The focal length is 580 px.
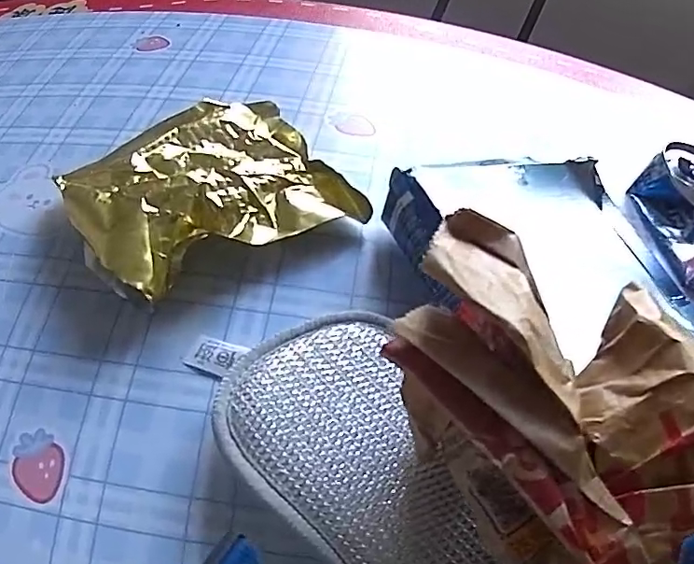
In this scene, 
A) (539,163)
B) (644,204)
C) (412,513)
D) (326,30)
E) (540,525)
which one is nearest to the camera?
(540,525)

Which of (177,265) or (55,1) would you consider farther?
(55,1)

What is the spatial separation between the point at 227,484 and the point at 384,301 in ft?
0.353

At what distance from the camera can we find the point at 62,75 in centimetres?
35.9

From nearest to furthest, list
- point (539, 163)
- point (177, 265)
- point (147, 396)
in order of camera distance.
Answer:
point (147, 396), point (177, 265), point (539, 163)

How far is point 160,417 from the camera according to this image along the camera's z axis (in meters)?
0.211

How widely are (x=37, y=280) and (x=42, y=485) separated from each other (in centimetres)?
10.0

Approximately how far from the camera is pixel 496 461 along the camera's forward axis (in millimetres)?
139

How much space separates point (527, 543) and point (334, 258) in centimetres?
16.5

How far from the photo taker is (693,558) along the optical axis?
0.270 ft

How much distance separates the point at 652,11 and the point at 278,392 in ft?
4.093

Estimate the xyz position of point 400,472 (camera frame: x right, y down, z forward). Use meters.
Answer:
(0.017, 0.064, 0.187)

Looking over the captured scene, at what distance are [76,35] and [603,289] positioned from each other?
1.409 feet

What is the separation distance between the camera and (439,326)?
16.4 centimetres

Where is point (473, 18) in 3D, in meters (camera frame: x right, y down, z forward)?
(0.241, -0.582, 1.138)

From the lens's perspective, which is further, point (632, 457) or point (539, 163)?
point (539, 163)

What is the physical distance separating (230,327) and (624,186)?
0.871 ft

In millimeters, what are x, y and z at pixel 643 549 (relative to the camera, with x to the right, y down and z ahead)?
(81, 73, 131)

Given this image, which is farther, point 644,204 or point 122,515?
point 644,204

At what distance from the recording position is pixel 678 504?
5.30 inches

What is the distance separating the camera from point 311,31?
42.0cm

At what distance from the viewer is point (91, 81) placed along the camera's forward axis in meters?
0.354

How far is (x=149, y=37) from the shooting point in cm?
39.7
